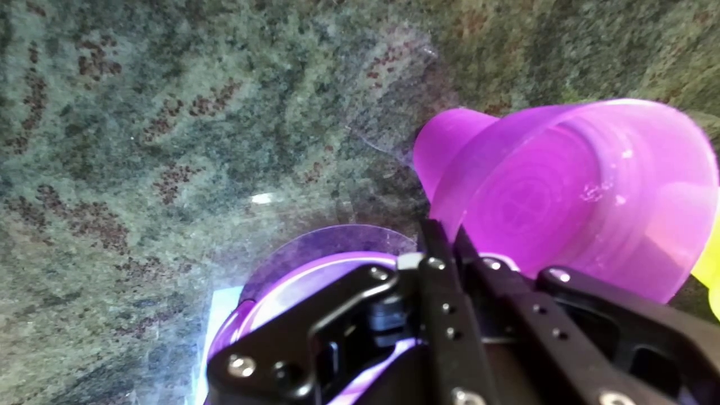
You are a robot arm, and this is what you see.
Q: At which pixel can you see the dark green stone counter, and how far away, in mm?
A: column 197, row 124, 247mm
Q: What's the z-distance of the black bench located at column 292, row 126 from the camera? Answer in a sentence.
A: I can't tell, because I don't see any black bench.
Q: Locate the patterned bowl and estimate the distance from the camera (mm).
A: I can't find the patterned bowl in this picture.
